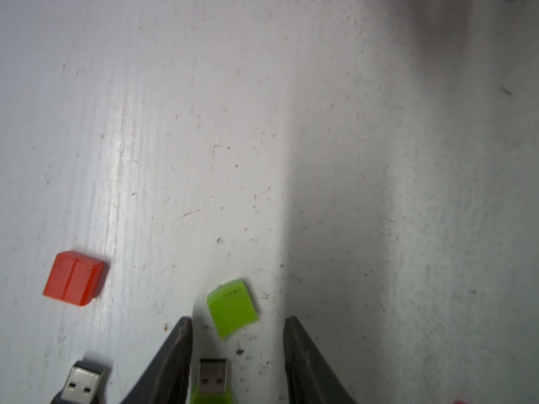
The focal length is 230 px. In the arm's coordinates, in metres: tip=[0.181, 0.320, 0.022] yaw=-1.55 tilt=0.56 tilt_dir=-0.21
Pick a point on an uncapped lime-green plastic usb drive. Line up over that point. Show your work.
Uncapped lime-green plastic usb drive: at (214, 379)
Going straight down, the gripper lands at: (238, 326)
Error right in the image: about -0.009 m
Error up in the image: about -0.021 m
Image right, in the arm's axes = (cos(yaw), sin(yaw)) = (cos(-1.55), sin(-1.55)) = (0.021, -1.000)
Image up, in the arm's axes = (-sin(yaw), cos(yaw)) = (1.000, 0.021)
Move = error right * image right + error up * image up = -0.009 * (0.021, -1.000) + (-0.021) * (1.000, 0.021) = (-0.021, 0.009) m
Target = tip + move = (0.181, 0.320) + (-0.021, 0.009) = (0.160, 0.329) m
Distance to move = sqrt((-0.021)^2 + 0.009^2) = 0.023 m
Lined up before the move (within 0.02 m)? 0.023 >= 0.02, so no
